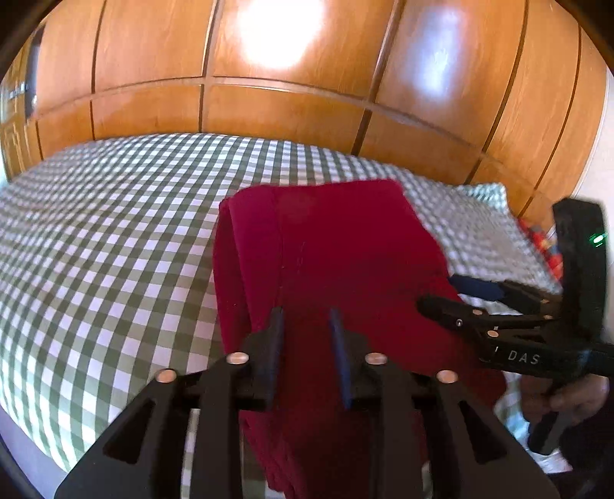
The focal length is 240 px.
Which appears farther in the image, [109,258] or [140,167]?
[140,167]

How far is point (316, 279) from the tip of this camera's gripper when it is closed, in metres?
0.032

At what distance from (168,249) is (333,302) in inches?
6.81

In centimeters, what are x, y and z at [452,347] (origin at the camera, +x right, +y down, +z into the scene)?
(10.0, 6.5, 12.6)

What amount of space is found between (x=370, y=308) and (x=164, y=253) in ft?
0.642

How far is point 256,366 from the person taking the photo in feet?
0.251

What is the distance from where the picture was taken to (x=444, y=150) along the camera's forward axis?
19.98 inches

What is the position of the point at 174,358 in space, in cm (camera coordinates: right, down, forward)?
(-9.3, 7.7, 13.8)

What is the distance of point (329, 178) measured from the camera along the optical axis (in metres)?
0.383

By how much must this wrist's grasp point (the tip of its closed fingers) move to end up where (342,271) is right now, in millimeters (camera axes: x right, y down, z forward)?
(27, -21, 36)

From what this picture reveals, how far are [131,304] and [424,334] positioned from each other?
22.8 centimetres

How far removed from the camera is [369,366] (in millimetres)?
72

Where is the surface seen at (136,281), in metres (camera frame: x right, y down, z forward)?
(-0.154, 0.027, 0.175)

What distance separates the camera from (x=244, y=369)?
0.071 meters

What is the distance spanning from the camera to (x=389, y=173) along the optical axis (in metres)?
0.466

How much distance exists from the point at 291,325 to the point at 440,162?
0.623m

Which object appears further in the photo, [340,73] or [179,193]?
[340,73]

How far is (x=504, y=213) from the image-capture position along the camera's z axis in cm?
55.7

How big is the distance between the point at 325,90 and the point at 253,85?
0.158m

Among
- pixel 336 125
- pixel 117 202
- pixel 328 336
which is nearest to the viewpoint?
pixel 328 336

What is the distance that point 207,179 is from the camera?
32.4 cm

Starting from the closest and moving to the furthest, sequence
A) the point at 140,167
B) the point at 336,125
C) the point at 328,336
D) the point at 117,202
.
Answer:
the point at 328,336 < the point at 117,202 < the point at 140,167 < the point at 336,125

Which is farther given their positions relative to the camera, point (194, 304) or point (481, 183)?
point (481, 183)

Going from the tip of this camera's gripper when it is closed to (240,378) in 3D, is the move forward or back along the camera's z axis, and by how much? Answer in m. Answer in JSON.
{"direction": "back", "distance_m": 0.061}

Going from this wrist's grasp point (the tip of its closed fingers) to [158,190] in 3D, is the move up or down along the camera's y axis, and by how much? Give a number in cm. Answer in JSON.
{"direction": "up", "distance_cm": 12.1}

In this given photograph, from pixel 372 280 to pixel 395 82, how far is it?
0.487m

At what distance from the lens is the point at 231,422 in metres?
0.049
